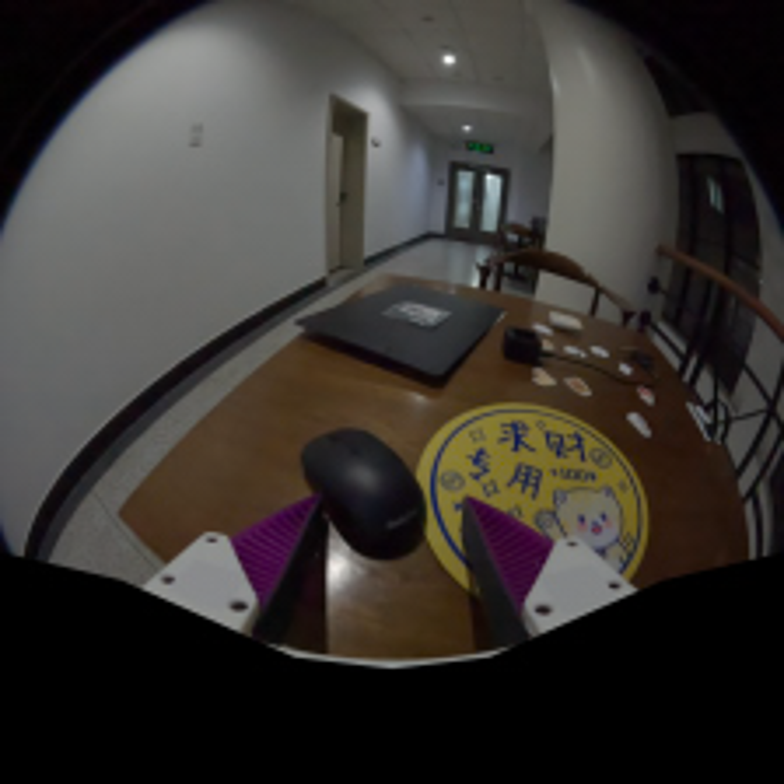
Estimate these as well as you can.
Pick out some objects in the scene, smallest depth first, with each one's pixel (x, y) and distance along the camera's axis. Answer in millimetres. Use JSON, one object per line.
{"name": "yellow round mouse pad", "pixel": [544, 467], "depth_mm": 242}
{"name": "small sticker", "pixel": [638, 421], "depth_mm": 297}
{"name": "small sticker", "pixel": [540, 376], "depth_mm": 372}
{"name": "black power adapter", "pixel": [519, 344], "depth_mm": 388}
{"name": "black laptop", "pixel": [425, 330], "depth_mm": 431}
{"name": "black power adapter", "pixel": [638, 358], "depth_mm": 433}
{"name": "wooden chair", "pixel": [544, 260], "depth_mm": 1158}
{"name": "wooden chair", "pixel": [519, 239], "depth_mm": 3879}

